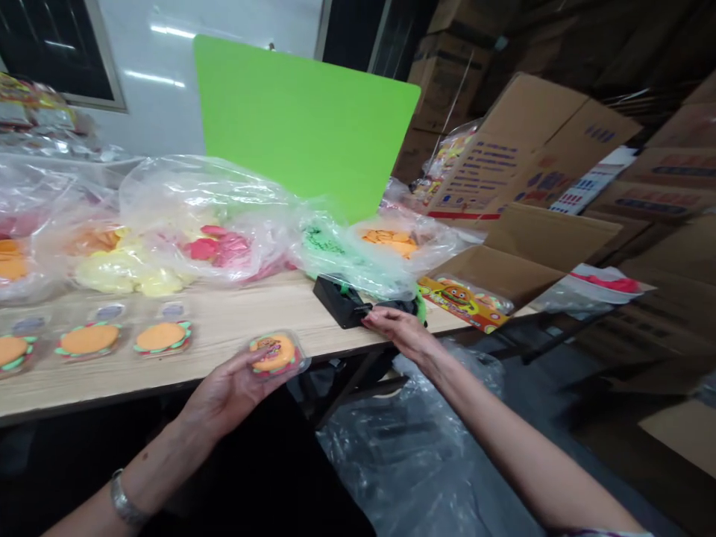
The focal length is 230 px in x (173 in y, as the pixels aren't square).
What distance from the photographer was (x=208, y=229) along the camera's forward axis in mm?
537

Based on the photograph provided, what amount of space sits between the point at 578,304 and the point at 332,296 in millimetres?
700

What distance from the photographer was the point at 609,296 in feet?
2.89

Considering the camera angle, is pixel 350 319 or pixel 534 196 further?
pixel 534 196

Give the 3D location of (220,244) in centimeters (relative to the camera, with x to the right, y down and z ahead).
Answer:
(-35.0, -8.2, 53.6)

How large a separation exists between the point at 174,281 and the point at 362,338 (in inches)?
16.23

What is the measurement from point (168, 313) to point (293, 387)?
0.80 meters

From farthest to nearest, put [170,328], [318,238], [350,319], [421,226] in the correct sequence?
1. [421,226]
2. [318,238]
3. [350,319]
4. [170,328]

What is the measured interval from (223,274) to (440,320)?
475mm

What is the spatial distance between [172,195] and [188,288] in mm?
254

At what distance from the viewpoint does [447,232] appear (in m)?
0.76

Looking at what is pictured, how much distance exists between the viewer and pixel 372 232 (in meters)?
0.86

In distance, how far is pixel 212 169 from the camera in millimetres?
343

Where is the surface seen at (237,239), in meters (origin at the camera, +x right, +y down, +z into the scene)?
(-0.310, -0.099, 0.549)

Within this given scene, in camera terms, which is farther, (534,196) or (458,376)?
(534,196)

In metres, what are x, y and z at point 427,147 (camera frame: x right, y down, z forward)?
(0.588, -1.416, 2.183)

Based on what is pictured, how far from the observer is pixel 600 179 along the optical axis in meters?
1.80

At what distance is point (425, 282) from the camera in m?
0.61

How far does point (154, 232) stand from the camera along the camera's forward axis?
44.2 cm

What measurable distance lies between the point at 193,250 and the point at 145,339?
0.980 feet

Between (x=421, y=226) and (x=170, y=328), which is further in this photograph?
(x=421, y=226)

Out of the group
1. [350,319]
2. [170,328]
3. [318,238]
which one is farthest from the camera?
[318,238]

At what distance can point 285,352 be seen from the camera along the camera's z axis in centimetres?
28.7
